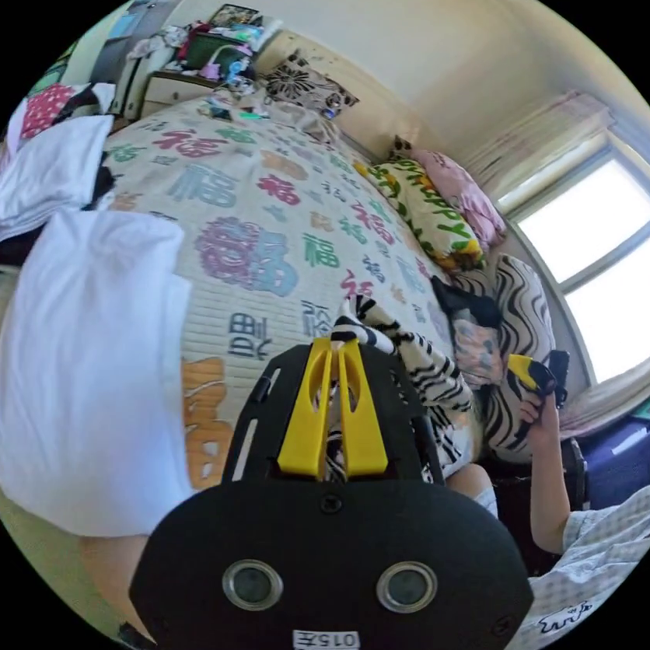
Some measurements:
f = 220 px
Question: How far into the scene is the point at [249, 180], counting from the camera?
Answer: 45.6 cm

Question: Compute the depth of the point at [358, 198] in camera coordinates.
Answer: 81.0 cm

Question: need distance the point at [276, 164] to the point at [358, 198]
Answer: 37.4 cm

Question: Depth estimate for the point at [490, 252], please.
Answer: 114.7 cm

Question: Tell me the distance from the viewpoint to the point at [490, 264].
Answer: 109.2 cm

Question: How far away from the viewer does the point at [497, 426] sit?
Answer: 53.2 cm

